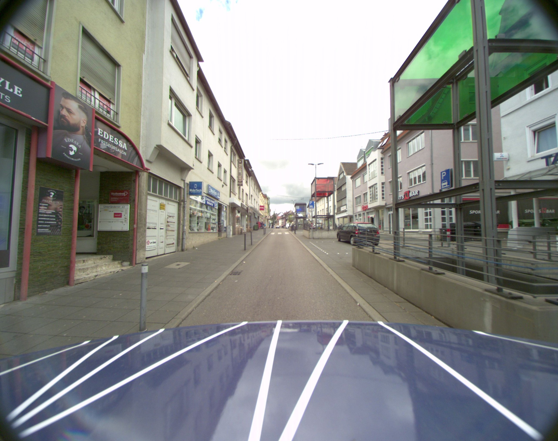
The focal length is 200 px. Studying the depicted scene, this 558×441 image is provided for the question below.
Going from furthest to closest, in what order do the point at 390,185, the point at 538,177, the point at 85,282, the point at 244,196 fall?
the point at 244,196 > the point at 390,185 > the point at 538,177 > the point at 85,282

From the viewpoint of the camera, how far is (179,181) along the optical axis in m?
8.97

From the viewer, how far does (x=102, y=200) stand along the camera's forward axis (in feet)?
19.8

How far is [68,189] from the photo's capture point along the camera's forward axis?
4308mm

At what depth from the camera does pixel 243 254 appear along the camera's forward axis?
33.4 feet

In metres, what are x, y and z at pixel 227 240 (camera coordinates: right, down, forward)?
(-4.24, 1.43, 15.90)

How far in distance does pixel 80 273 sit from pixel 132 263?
4.02ft

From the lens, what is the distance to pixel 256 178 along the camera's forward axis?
34695 mm

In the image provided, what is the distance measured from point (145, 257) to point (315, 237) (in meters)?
12.6

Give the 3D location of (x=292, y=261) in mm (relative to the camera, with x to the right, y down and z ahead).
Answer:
(502, 1596, 7988)

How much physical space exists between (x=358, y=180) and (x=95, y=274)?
113 ft

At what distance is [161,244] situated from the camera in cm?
797

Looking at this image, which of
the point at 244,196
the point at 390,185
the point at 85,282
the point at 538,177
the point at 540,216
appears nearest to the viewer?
the point at 85,282

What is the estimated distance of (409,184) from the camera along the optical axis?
62.2ft

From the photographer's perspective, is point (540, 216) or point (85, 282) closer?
point (85, 282)

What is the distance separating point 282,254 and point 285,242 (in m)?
5.08

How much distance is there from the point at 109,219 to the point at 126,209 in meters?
0.61

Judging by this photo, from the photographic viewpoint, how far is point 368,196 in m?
28.2

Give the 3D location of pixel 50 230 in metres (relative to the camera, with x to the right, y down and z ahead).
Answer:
(-4.67, 0.15, 3.98)

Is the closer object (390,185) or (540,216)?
(540,216)

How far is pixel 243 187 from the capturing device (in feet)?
81.9

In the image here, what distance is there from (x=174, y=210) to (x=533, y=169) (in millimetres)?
17274

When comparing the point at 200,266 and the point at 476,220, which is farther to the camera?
the point at 476,220
